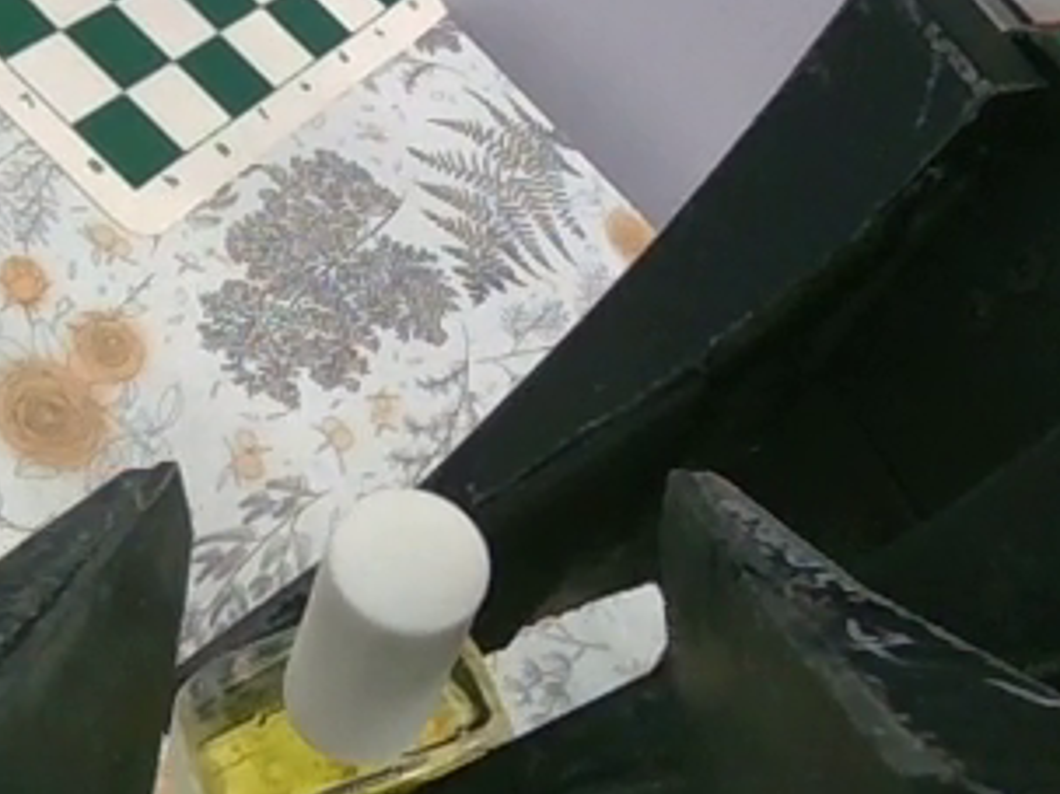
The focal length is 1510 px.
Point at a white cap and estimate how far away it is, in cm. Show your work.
Location: (400, 585)
Endpoints: (310, 596), (459, 657)
Span in the image = √((459 - 310)² + (657 - 596)²) = 161 px
Physical span ≈ 1.5 cm
Depth = focal length · physical span / span in the image = 1510 · 1.5 / 161 = 14.1 cm
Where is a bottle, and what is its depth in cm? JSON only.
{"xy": [348, 708], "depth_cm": 14.8}
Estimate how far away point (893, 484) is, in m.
0.179
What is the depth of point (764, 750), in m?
0.082
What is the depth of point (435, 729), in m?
0.163
